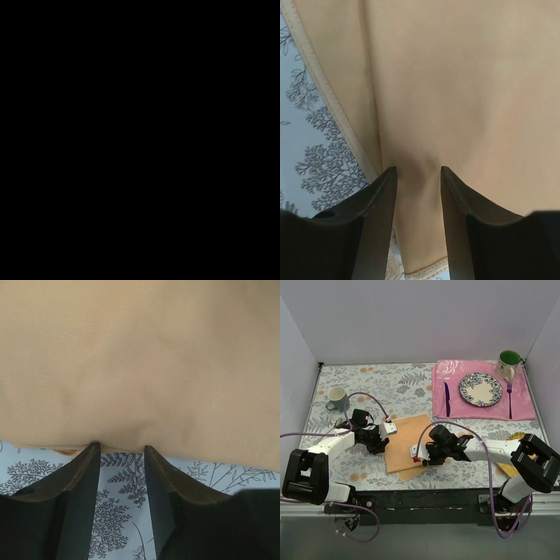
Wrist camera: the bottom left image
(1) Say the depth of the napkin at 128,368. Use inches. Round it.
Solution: 6
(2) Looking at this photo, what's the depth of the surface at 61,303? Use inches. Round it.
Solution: 5
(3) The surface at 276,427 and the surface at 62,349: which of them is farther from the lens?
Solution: surface at 276,427
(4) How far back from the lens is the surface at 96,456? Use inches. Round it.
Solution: 5
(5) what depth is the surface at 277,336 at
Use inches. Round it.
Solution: 6
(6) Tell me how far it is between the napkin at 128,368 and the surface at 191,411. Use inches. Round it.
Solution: 2
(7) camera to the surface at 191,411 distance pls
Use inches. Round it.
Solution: 6
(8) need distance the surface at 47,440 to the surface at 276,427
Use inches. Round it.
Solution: 6
